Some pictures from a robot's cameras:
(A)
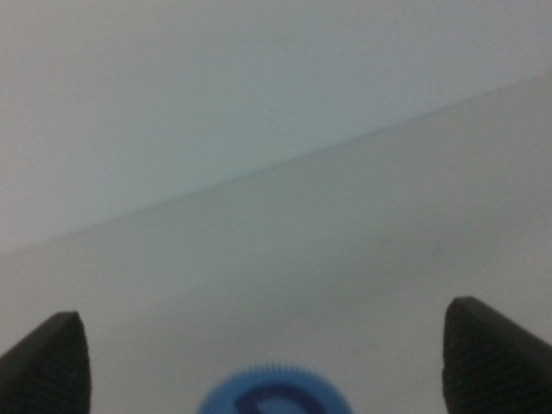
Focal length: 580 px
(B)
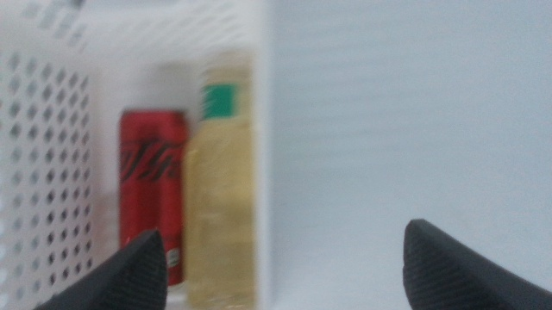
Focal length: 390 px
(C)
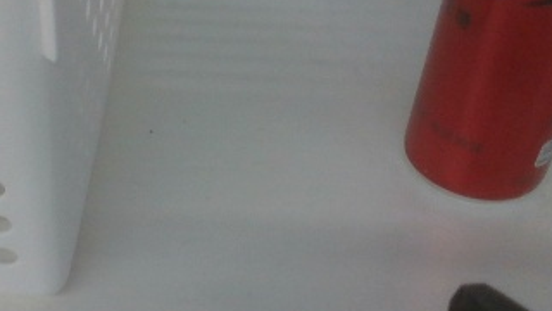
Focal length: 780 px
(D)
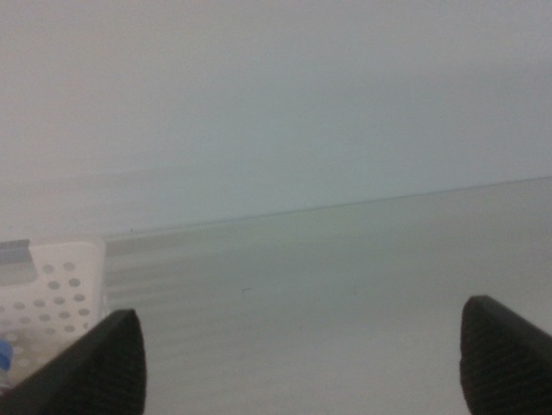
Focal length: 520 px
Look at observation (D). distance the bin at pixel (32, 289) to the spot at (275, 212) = 302 mm
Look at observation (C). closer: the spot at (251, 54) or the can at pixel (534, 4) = The can at pixel (534, 4)
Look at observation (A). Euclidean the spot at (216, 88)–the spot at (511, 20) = 343 mm
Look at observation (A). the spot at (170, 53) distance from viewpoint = 420 mm
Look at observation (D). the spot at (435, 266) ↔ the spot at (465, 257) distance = 39 mm
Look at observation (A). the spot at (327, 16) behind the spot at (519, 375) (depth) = 394 mm
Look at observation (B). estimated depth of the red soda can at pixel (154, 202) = 303 mm
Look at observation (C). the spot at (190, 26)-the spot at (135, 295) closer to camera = The spot at (135, 295)
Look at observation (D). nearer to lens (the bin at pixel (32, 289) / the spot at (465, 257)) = The bin at pixel (32, 289)
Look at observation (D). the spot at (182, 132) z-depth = 553 mm
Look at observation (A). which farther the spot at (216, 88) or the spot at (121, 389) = The spot at (216, 88)
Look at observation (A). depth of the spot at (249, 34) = 451 mm
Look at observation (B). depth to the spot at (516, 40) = 351 mm
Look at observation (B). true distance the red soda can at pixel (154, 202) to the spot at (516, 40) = 343 mm
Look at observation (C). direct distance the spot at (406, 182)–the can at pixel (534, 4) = 100 mm
